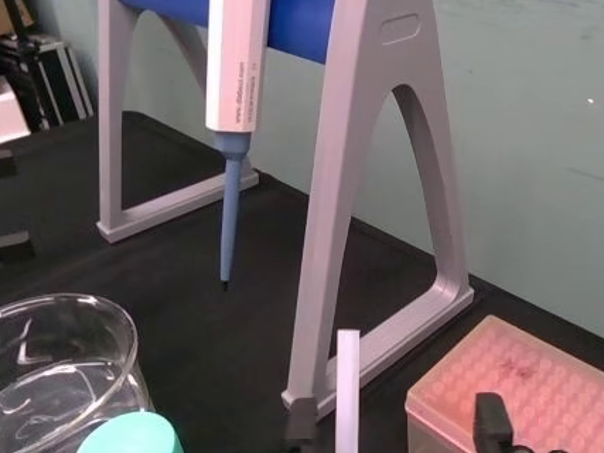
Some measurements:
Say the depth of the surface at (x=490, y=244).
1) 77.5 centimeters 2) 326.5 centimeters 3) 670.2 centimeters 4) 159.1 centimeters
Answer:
1) 77.5 centimeters
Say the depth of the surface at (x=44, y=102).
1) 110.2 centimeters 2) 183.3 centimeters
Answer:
1) 110.2 centimeters
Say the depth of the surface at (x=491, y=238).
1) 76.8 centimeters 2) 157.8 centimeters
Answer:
1) 76.8 centimeters
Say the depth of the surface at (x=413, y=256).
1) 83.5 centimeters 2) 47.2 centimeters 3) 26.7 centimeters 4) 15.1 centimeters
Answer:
2) 47.2 centimeters
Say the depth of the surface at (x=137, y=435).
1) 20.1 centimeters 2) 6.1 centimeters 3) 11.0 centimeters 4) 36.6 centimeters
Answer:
1) 20.1 centimeters
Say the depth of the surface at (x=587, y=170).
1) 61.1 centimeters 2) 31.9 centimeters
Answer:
1) 61.1 centimeters
